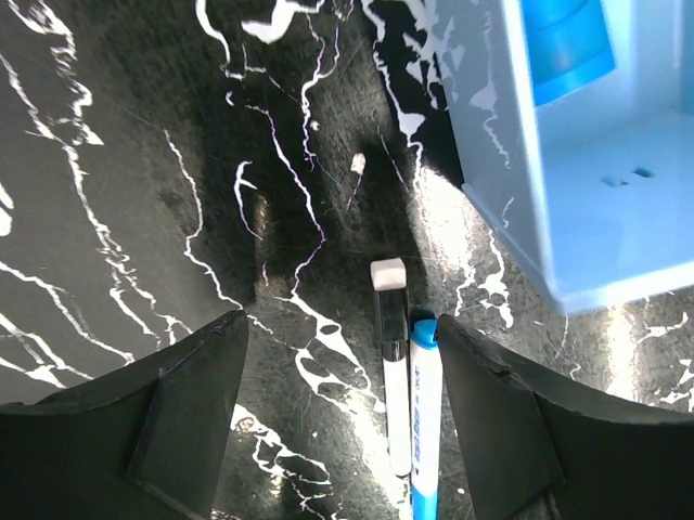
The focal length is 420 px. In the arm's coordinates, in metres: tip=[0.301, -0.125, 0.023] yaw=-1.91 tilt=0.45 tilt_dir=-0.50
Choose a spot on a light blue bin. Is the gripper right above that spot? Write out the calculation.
Light blue bin: at (581, 178)
Where the gripper would land: (340, 299)
Error right in the image ~ 0.063 m
Error up in the image ~ 0.054 m
Image right, in the arm's axes = (cos(yaw), sin(yaw)) = (cos(-1.91), sin(-1.91)) = (-0.333, -0.943)
Image up, in the arm's axes = (-sin(yaw), cos(yaw)) = (0.943, -0.333)
Move = error right * image right + error up * image up = 0.063 * (-0.333, -0.943) + 0.054 * (0.943, -0.333) = (0.030, -0.077) m
Goal = tip + move = (0.301, -0.125) + (0.030, -0.077) = (0.331, -0.202) m
Distance to move = sqrt(0.030**2 + (-0.077)**2) = 0.083 m
Lined up (within 0.02 m)? 0.083 >= 0.02, so no
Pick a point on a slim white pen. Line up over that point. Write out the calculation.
Slim white pen: at (388, 275)
Where the gripper would land: (340, 299)
Error right in the image ~ 0.017 m
Error up in the image ~ 0.013 m
Image right, in the arm's axes = (cos(yaw), sin(yaw)) = (cos(-1.91), sin(-1.91)) = (-0.333, -0.943)
Image up, in the arm's axes = (-sin(yaw), cos(yaw)) = (0.943, -0.333)
Move = error right * image right + error up * image up = 0.017 * (-0.333, -0.943) + 0.013 * (0.943, -0.333) = (0.007, -0.020) m
Goal = tip + move = (0.301, -0.125) + (0.007, -0.020) = (0.308, -0.145) m
Distance to move = sqrt(0.007**2 + (-0.020)**2) = 0.021 m
Lined up already (within 0.02 m)? 0.021 >= 0.02, so no
